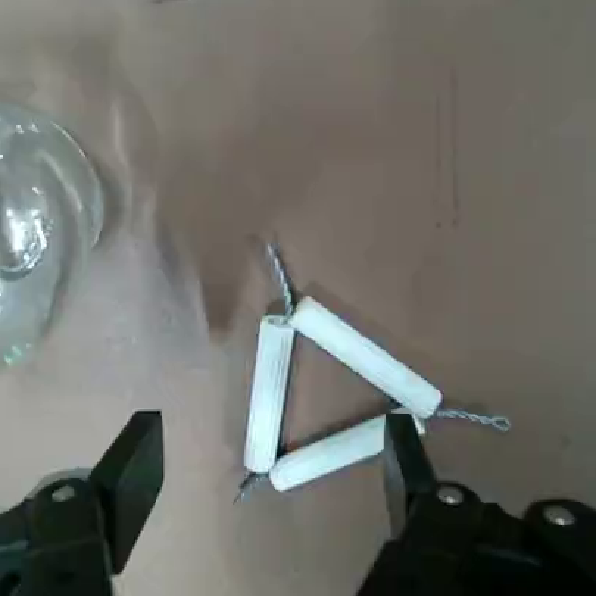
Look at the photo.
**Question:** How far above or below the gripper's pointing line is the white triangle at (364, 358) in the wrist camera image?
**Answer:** 1.2 centimeters up relative to the gripper axis.

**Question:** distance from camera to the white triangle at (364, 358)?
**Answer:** That's 18.5 centimeters.

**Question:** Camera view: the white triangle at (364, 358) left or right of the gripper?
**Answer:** I'd say right.

